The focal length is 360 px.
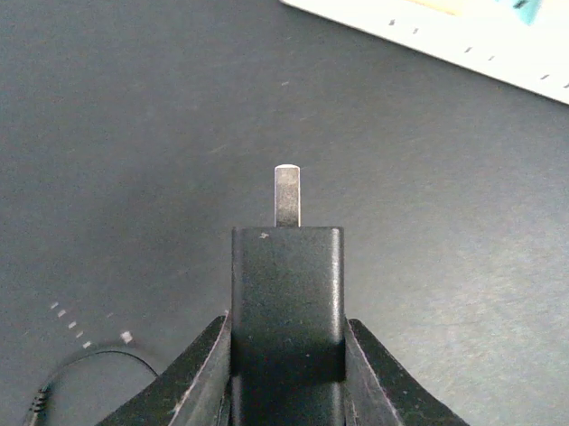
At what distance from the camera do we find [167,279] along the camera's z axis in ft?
0.605

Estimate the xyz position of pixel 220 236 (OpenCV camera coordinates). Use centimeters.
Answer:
(-3.4, 1.3, 18.7)

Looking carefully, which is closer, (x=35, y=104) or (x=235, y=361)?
(x=235, y=361)

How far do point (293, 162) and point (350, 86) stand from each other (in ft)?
0.175

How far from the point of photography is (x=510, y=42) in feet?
0.558

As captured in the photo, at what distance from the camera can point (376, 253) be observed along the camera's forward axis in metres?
0.187

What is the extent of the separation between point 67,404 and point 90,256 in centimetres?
7.5

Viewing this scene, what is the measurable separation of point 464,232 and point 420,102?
75mm

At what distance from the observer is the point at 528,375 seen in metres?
0.181

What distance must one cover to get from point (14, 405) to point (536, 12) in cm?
32.0

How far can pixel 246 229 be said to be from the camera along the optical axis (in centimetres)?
8.1

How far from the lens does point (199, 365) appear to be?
0.067m

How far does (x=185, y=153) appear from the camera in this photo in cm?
19.1

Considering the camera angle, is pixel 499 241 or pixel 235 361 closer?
pixel 235 361

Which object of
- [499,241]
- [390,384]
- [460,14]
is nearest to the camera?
[390,384]

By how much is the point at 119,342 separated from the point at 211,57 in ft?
0.526

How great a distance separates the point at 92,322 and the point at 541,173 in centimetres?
25.3

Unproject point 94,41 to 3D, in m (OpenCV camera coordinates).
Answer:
(-0.107, -0.096, 0.197)

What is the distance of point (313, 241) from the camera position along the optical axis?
8.0 cm

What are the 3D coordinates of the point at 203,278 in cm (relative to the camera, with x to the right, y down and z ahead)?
(-4.2, 3.4, 18.5)

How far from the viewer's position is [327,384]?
77 millimetres

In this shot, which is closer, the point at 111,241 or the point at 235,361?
the point at 235,361

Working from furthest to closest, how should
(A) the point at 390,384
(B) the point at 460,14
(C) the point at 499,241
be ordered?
(C) the point at 499,241 > (B) the point at 460,14 > (A) the point at 390,384
